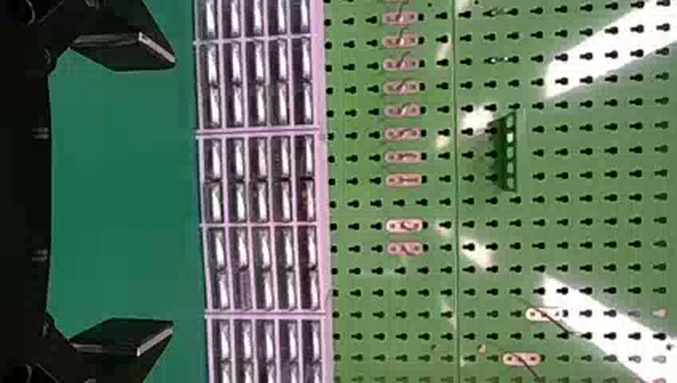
Next: pixel (130, 256) or pixel (417, 351), which is closer to the camera? Answer: Pixel (130, 256).
What's the straight distance from pixel (334, 165) over to pixel (574, 141)? In m, please. Answer: 0.511 metres.
In the actual world, pixel (115, 109) is how far from pixel (417, 351)? In m, please. Answer: 0.727 metres.
Work out how far pixel (574, 141) is from the camera's viewpoint. In m, please. Answer: 0.723 metres.
What's the distance from my viewpoint to pixel (109, 139)? In m, please. Answer: 0.419 metres.
How much distance separates the camera from pixel (115, 109)? In m, please. Answer: 0.434 metres.
I'm trying to figure out if pixel (334, 165) or pixel (88, 201) is closer to the camera. Which? Answer: Pixel (88, 201).
